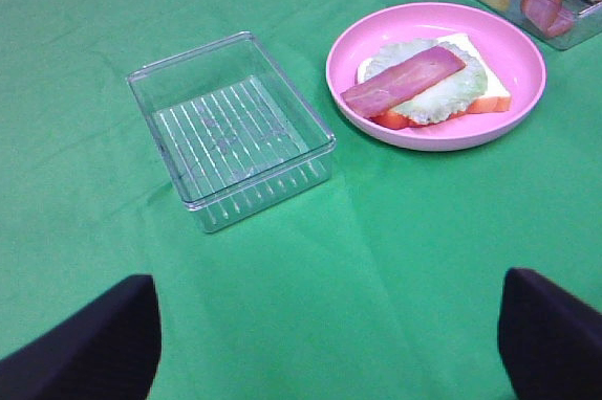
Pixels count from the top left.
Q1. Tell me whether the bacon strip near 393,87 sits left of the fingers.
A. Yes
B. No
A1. B

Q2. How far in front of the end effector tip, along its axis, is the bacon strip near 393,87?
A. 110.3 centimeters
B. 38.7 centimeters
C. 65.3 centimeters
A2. B

